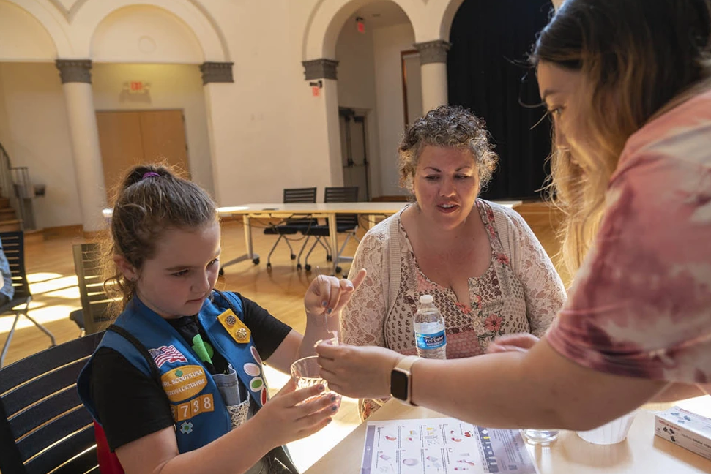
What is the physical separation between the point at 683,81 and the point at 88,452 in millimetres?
1526

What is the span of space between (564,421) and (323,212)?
18.4 ft

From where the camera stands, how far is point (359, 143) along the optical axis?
44.9 ft

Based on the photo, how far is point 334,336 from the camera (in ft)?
4.61

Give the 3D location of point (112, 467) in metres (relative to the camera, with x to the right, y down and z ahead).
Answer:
(-0.51, 0.48, 1.18)

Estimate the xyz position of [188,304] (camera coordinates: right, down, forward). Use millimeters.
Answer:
(-377, 154, 1277)

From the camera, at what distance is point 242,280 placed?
6644 mm

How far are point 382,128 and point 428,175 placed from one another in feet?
40.1

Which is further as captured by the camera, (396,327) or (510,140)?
(510,140)

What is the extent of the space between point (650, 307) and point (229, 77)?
1119cm

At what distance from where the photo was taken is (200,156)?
41.7ft

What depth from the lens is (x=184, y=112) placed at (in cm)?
1246

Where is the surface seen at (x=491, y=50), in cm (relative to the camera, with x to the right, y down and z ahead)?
(262, -359, 1069)

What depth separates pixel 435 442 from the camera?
3.90ft

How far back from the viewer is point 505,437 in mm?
1169

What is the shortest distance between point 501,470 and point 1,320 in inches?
232

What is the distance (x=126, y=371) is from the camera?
1.11m

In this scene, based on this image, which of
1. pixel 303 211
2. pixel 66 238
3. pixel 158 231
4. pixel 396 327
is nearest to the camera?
pixel 158 231

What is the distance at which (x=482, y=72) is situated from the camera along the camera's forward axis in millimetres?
10822

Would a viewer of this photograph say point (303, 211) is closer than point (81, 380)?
No

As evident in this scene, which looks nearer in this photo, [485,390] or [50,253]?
[485,390]

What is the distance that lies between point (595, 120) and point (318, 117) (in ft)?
34.7

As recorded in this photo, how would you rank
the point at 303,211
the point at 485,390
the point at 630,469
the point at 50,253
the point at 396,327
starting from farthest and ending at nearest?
1. the point at 50,253
2. the point at 303,211
3. the point at 396,327
4. the point at 630,469
5. the point at 485,390
